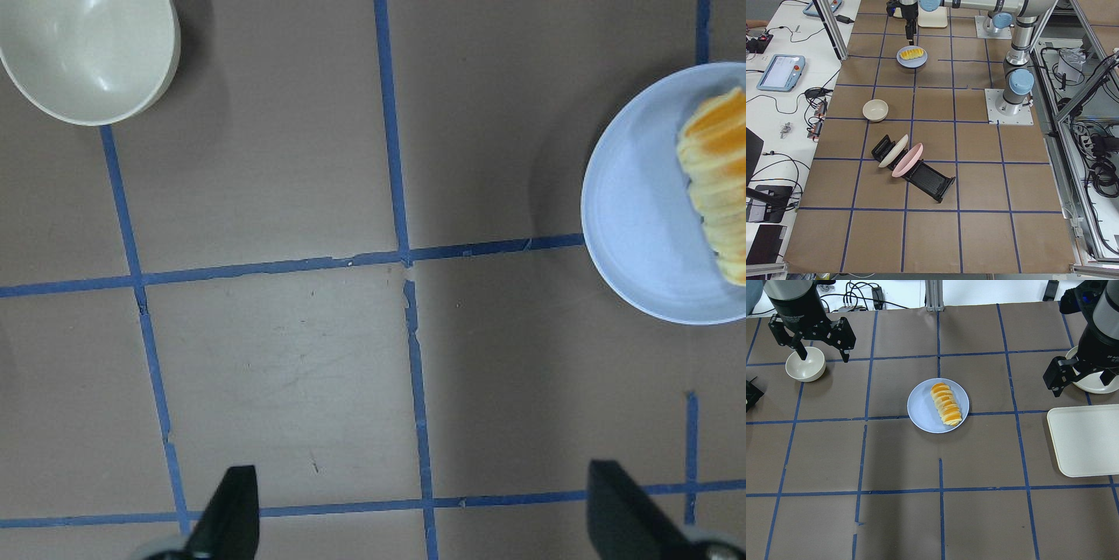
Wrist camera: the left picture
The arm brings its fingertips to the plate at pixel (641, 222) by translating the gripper eight inches to the right, three inches up and twelve inches forward.
